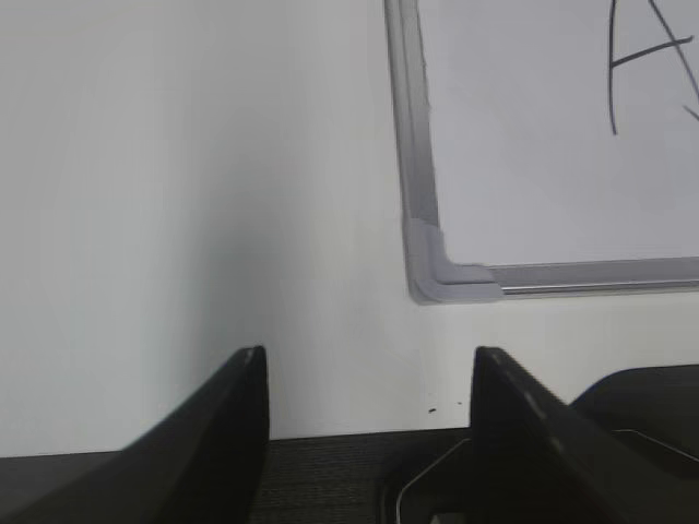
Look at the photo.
point (264,227) depth (from camera): 32 cm
sensor-to-point (439,64) distance: 34 cm
point (305,138) z distance from camera: 33 cm
